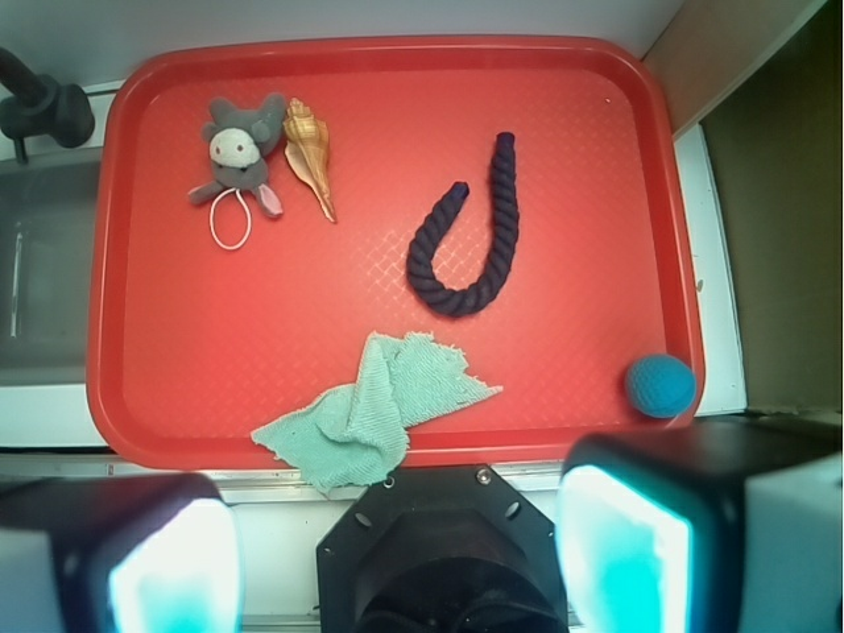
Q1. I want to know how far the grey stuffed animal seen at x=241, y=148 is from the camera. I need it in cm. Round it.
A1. roughly 27 centimeters

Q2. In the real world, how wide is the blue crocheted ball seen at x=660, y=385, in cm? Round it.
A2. roughly 4 centimeters

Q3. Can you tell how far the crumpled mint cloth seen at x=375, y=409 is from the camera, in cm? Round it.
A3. roughly 27 centimeters

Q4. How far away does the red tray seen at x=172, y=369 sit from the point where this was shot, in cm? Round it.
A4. roughly 29 centimeters

